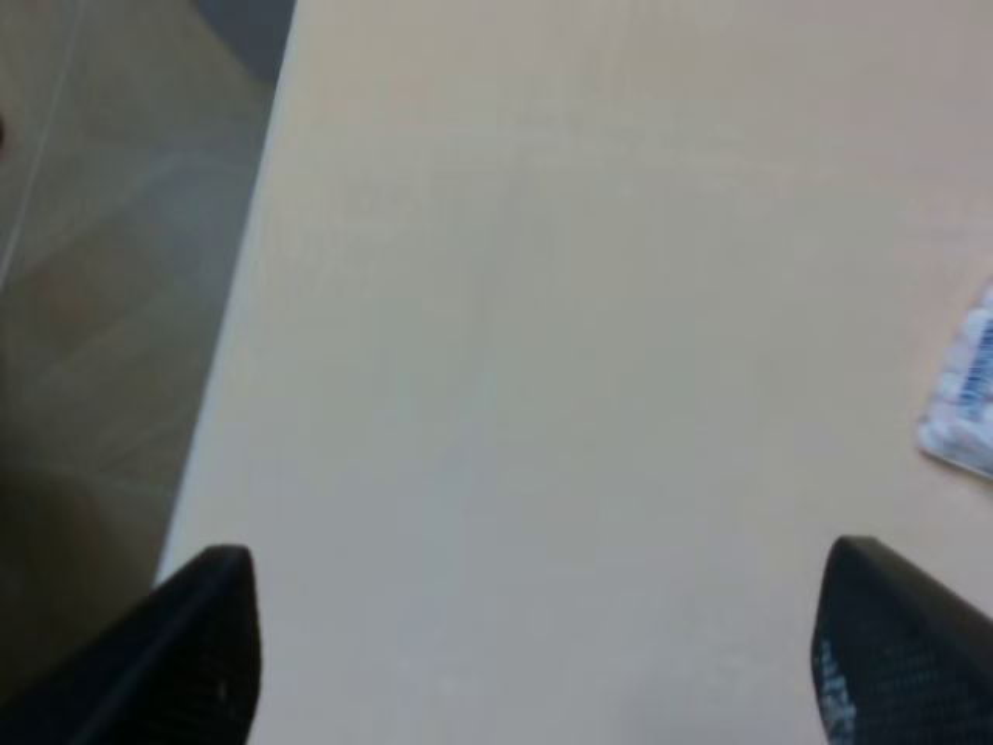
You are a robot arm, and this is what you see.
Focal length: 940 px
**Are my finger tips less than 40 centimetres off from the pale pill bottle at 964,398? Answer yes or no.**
yes

